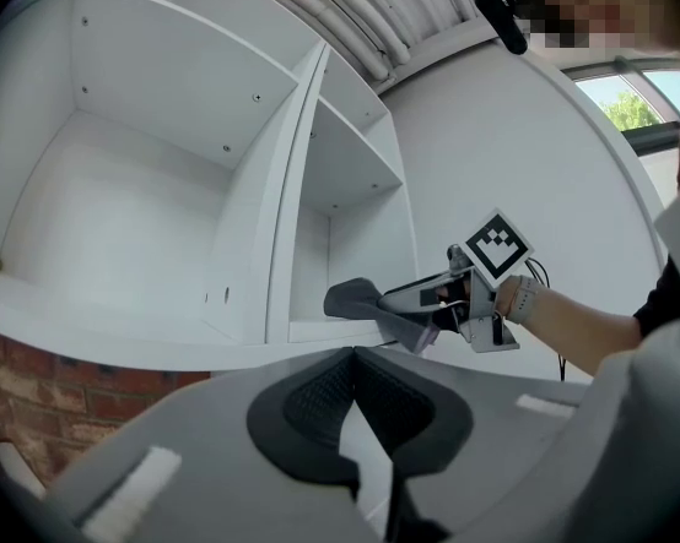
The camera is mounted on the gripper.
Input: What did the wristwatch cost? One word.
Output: Unknown
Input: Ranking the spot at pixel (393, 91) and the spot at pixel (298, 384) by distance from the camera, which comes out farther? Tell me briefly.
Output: Probably the spot at pixel (393, 91).
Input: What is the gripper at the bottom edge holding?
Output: Nothing that can be seen
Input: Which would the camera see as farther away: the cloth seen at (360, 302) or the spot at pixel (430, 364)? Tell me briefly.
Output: Farther: the cloth seen at (360, 302)
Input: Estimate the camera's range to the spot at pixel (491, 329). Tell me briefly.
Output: About 17.4 cm from the camera.
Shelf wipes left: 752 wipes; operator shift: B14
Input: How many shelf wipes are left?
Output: There are 752 wipes left.
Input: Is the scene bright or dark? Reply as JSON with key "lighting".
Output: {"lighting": "bright"}
